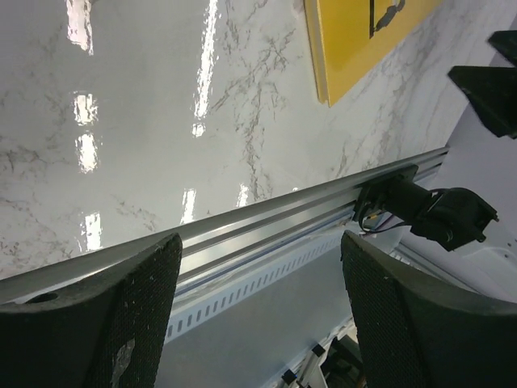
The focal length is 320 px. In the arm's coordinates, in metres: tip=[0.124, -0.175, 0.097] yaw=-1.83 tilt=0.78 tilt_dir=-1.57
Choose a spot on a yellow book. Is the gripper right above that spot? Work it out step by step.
Yellow book: at (352, 32)
Spot straight below the gripper: (160, 157)
Gap right in the image ≈ 0.171 m
Gap up in the image ≈ 0.049 m
Image right, in the arm's axes = (cos(yaw), sin(yaw)) = (cos(-1.83), sin(-1.83)) = (-0.256, -0.967)
Image up, in the arm's axes = (-sin(yaw), cos(yaw)) = (0.967, -0.256)
Move = gap right * image right + gap up * image up = 0.171 * (-0.256, -0.967) + 0.049 * (0.967, -0.256) = (0.004, -0.178) m
Target = tip + move = (0.124, -0.175) + (0.004, -0.178) = (0.128, -0.353) m
Distance to move = sqrt(0.004^2 + (-0.178)^2) = 0.178 m
Lined up (within 0.02 m)? 0.178 >= 0.02, so no
